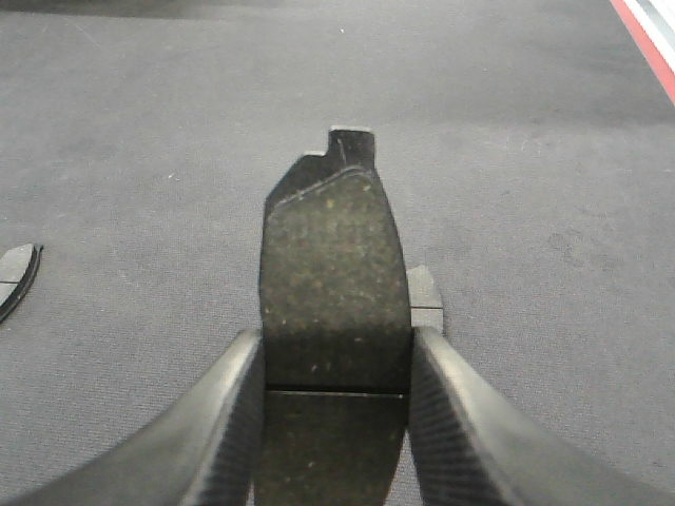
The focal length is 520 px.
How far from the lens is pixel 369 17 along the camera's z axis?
89.8 cm

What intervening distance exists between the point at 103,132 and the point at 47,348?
1.055ft

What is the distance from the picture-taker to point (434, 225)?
53.2 cm

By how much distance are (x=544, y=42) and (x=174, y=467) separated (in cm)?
89.0

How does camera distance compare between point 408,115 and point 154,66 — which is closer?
point 408,115

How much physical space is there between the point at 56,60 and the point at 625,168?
0.81 meters

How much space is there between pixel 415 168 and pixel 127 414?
0.39 meters

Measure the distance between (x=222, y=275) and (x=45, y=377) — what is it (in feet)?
0.53

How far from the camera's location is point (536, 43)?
0.82m

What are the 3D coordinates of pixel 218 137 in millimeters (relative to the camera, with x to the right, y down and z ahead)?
(-149, -123, 649)

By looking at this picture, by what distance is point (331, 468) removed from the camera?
12.6 centimetres

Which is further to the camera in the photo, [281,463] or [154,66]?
[154,66]

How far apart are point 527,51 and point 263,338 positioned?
81.0cm

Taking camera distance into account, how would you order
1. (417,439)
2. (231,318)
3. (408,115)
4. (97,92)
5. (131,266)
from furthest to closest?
(97,92) > (408,115) > (131,266) > (231,318) > (417,439)

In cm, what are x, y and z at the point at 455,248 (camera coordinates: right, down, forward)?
(11.4, 1.2, 50.7)

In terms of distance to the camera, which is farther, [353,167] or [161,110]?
[161,110]

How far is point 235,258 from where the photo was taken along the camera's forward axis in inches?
19.81

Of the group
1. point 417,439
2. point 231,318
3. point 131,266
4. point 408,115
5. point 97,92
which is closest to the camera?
point 417,439

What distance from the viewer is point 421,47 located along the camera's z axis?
32.10 inches

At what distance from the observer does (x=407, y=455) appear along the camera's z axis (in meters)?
0.34

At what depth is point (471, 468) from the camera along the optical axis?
7.0 cm

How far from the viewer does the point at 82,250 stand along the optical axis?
20.33 inches

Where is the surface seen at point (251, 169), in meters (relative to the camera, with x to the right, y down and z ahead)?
(-0.100, -0.078, 0.604)
